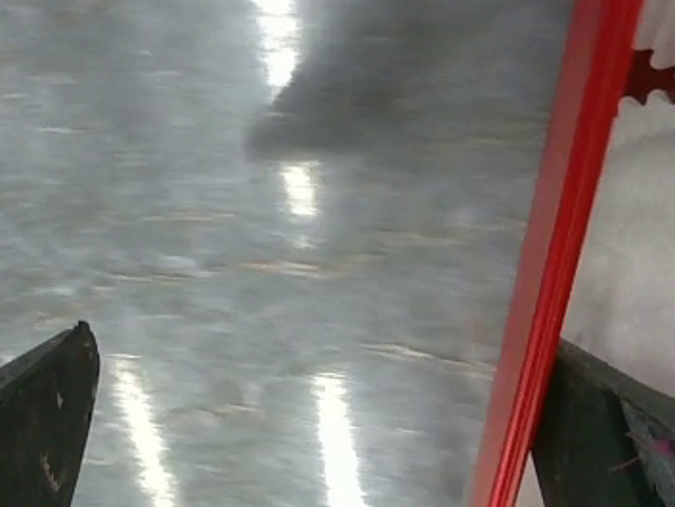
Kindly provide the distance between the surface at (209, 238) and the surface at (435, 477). 9.7 cm
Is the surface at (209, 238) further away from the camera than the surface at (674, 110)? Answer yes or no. yes
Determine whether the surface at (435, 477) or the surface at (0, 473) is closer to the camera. the surface at (0, 473)
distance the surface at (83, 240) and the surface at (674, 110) 15.3 cm
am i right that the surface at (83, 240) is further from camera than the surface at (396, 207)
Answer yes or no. yes
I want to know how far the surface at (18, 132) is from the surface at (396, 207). 10.3 cm
